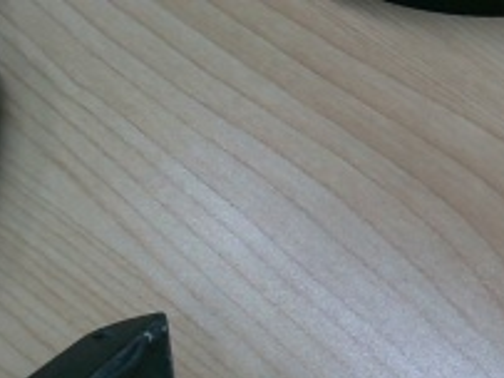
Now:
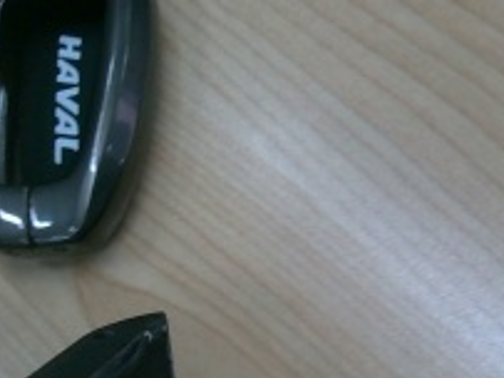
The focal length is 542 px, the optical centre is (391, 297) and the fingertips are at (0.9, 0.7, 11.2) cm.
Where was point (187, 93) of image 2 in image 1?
[27, 171]
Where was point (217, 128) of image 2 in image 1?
[57, 207]
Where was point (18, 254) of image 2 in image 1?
out of view
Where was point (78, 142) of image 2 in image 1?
out of view
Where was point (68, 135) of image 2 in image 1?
out of view
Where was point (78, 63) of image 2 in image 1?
out of view
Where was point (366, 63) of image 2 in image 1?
[226, 138]
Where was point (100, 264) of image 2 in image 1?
out of view
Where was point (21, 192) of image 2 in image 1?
out of view
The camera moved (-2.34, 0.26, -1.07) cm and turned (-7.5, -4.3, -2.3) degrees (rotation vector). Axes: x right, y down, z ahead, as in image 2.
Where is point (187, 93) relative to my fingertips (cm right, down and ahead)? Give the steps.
In image 1: (27, 171)
Lens distortion: small
Corrected for the turn = (27, 171) rotated by (7.5, 4.3, 2.3) degrees = (77, 87)
Parallax in x = 77 − 187 = -110 px
Pixels from centre = 77 − 391 = -314 px
Depth = (focal length × move right − pixels from centre × move ahead) ÷ parallax = (542 × (-2.34) − (-314) × (-1.07)) ÷ (-110) = (-1268.28 − 335.98) ÷ (-110) = -1604.26 ÷ (-110) = 14.6 cm
Right of the camera = (x − centre x) × depth ÷ focal length = (187 − 391) × 14.6 ÷ 542 = -5.5 cm
Down from the camera = (y − centre y) × depth ÷ focal length = (93 − 297) × 14.6 ÷ 542 = -5.5 cm
Offset = (right, down, depth) − fingertips = (-5.5, -5.5, 14.6) − (0.9, 0.7, 11.2) = (-6.4, -6.2, 3.4) cm
Between the fingers? no
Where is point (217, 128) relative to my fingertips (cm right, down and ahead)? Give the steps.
In image 1: (57, 207)
Lens distortion: small
Corrected for the turn = (57, 207) rotated by (7.5, 4.3, 2.3) degrees = (106, 125)
Parallax in x = 106 − 217 = -111 px
Pixels from centre = 106 − 391 = -285 px
Depth = (focal length × move right − pixels from centre × move ahead) ÷ parallax = (542 × (-2.34) − (-285) × (-1.07)) ÷ (-111) = (-1268.28 − 304.95) ÷ (-111) = -1573.23 ÷ (-111) = 14.2 cm
Right of the camera = (x − centre x) × depth ÷ focal length = (217 − 391) × 14.2 ÷ 542 = -4.6 cm
Down from the camera = (y − centre y) × depth ÷ focal length = (128 − 297) × 14.2 ÷ 542 = -4.4 cm
Offset = (right, down, depth) − fingertips = (-4.6, -4.4, 14.2) − (0.9, 0.7, 11.2) = (-5.5, -5.1, 3.0) cm
Between the fingers? no
